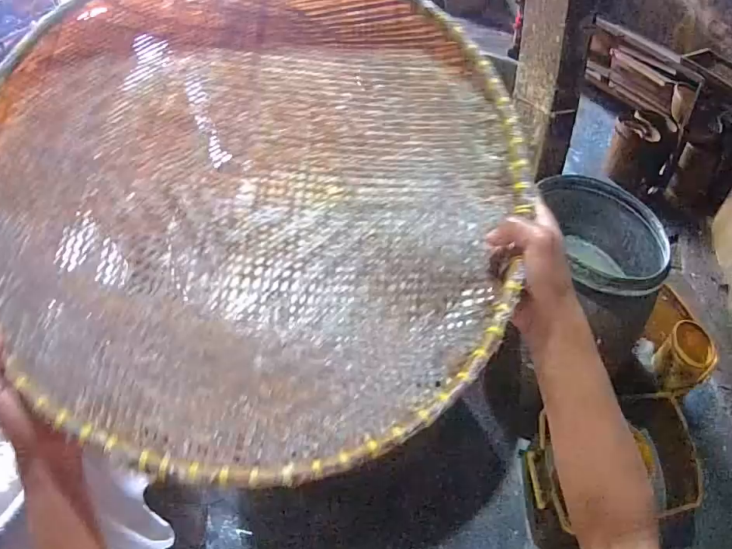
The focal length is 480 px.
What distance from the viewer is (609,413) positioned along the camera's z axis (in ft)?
1.14

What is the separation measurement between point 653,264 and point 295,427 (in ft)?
4.32

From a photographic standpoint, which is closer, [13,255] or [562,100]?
[13,255]

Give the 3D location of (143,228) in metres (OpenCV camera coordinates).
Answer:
(-0.220, -0.050, 0.440)

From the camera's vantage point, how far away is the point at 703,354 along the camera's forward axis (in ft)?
4.28

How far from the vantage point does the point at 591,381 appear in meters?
0.36

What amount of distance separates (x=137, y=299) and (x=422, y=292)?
10.30 inches

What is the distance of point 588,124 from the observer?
3153 millimetres

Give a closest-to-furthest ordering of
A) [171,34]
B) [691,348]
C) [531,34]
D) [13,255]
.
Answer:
[13,255]
[171,34]
[531,34]
[691,348]

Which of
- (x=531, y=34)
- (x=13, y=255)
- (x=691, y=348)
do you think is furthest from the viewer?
(x=691, y=348)

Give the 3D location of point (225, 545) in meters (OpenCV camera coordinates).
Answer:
(-0.406, 0.814, 1.228)

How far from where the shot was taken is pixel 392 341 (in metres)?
0.41

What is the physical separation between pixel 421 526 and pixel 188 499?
72.6 centimetres

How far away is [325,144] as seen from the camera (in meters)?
0.50

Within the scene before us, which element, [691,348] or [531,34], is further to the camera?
[691,348]

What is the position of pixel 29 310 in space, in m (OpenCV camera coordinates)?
(-0.292, 0.026, 0.343)

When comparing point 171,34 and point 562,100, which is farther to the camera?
point 562,100

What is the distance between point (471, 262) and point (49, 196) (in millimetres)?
417

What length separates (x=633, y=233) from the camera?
1273 millimetres

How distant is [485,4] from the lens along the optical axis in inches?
196.32

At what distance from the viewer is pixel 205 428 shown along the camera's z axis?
0.35 metres

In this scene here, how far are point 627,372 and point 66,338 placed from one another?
60.27 inches

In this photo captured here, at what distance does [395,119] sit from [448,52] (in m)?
0.10
